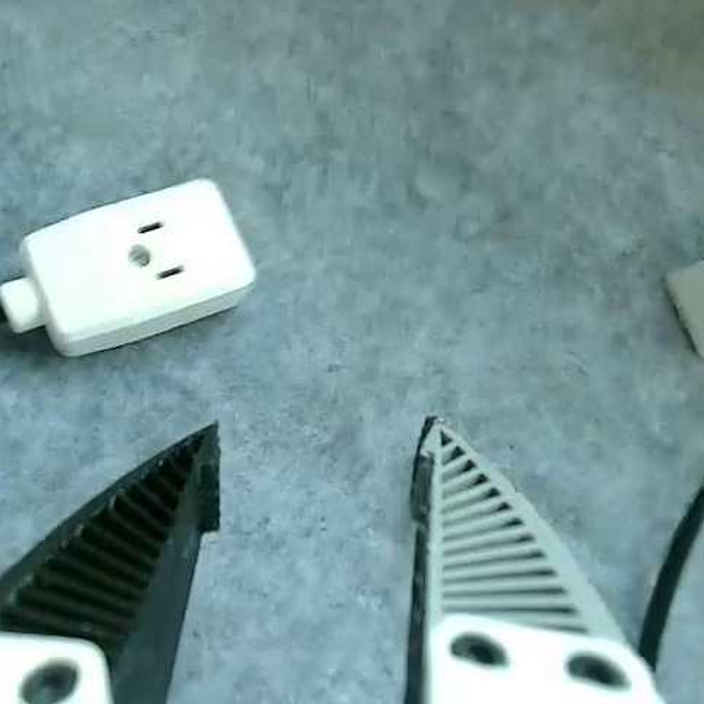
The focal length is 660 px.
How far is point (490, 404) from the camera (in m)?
0.187
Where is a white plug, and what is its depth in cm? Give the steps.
Location: (137, 267)
Edges: (7, 311), (238, 234)
Size in pixels = sqrt((238 - 7)^2 + (311 - 234)^2) = 243 px
Actual size: about 5.7 cm
Depth = focal length * actual size / size in pixels = 660 * 5.7 / 243 = 15.5 cm
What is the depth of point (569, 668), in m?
0.071
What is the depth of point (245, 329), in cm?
17.7
